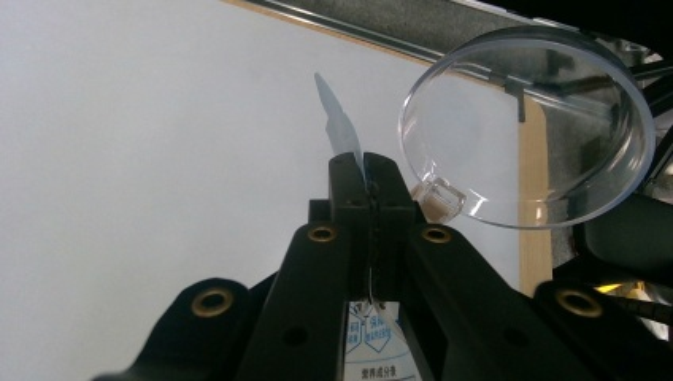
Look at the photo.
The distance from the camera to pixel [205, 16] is 30.2 centimetres.
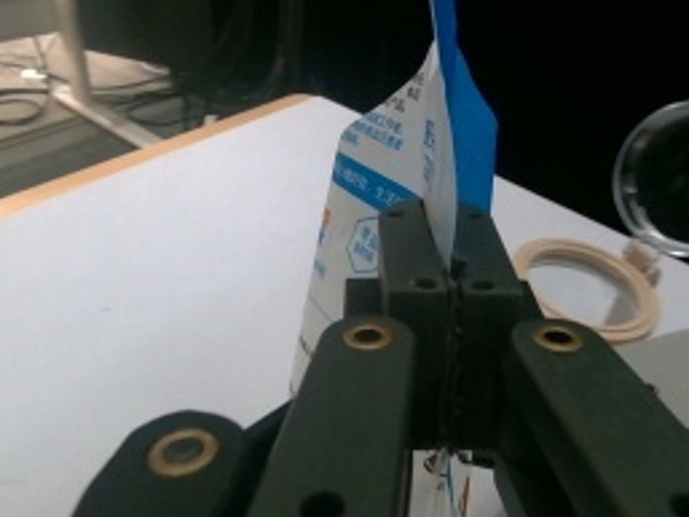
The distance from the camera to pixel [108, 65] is 222.5 centimetres.
